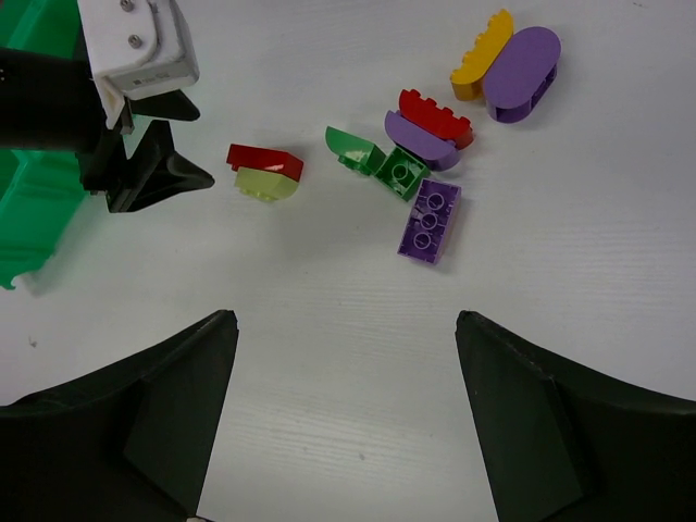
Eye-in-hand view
What's the distance to the spot at column 483, row 152 from the camera position (inches)?
13.5 inches

Say how much deeper the spot at column 264, row 178 sits than the spot at column 221, row 356. Use inches.
9.8 inches

How much distance lies between the spot at column 483, row 152 and the spot at column 221, row 356, point to point (inches)?
11.1 inches

The spot at column 194, row 225 — depth (inches)?
17.6 inches

